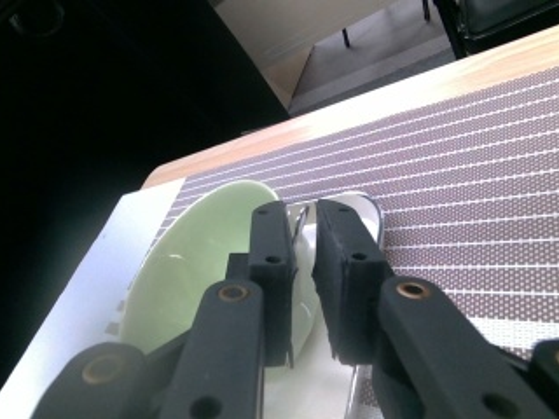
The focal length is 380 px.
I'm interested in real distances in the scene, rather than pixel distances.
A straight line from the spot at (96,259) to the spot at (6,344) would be 84.7 cm long.
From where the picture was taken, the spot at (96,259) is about 48.8 cm away.
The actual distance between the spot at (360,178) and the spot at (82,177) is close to 128.9 cm.
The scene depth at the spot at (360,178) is 26.6 cm.
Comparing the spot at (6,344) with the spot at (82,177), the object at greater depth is the spot at (82,177).
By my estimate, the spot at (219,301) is 7.0 cm from the camera.
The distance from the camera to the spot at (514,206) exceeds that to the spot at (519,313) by 2.8 cm.
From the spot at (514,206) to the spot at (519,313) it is 5.4 cm.
